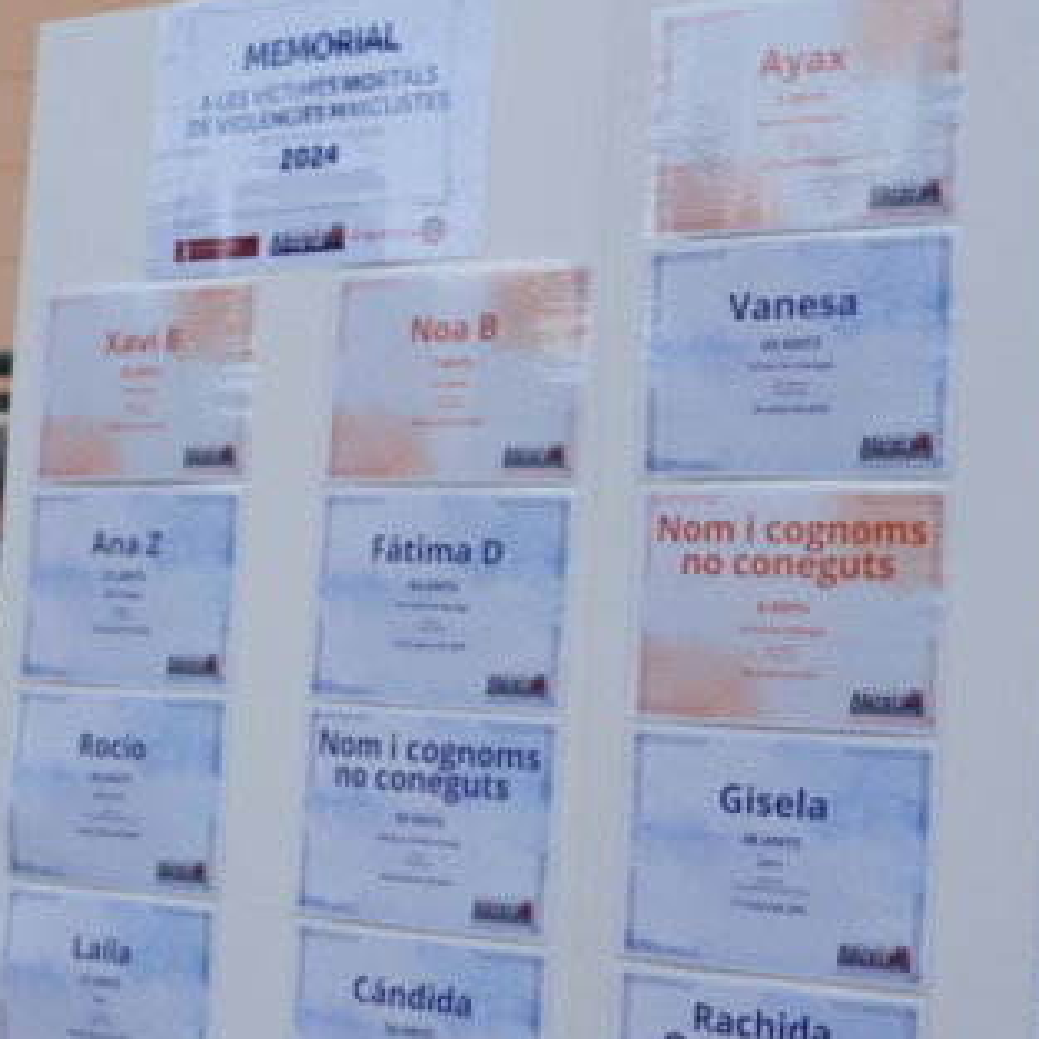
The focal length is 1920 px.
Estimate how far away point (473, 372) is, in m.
2.299
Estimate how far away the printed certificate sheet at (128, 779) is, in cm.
251.8
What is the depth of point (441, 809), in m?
2.297
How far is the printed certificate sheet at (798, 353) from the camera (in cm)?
206.6
